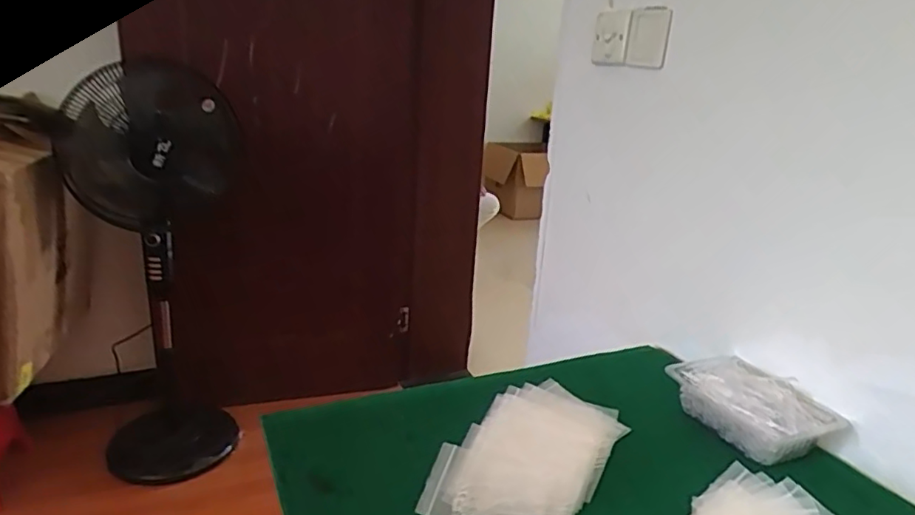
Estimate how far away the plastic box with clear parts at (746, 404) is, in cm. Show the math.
Edges: (678, 362), (806, 454)
Actual span ≈ 19.9 cm
Span in the image = √((806 − 678)² + (454 − 362)²) = 158 px
Focal length ≈ 590 px
Distance from the camera = focal length × actual span / span in the image = 590 × 19.9 / 158 = 74.3 cm
